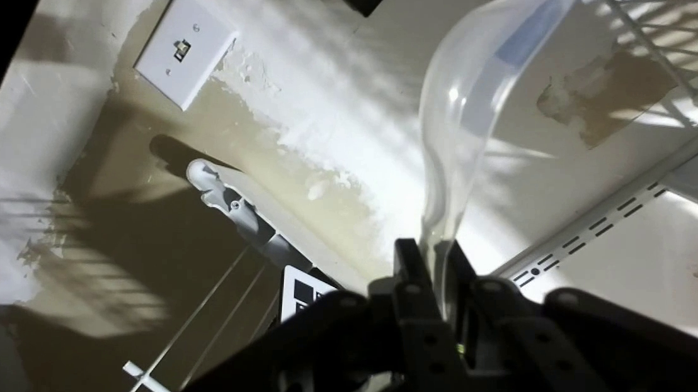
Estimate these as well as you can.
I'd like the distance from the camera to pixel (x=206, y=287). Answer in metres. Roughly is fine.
0.61 meters

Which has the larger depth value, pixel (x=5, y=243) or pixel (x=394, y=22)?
pixel (x=5, y=243)

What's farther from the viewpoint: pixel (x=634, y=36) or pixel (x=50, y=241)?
pixel (x=50, y=241)

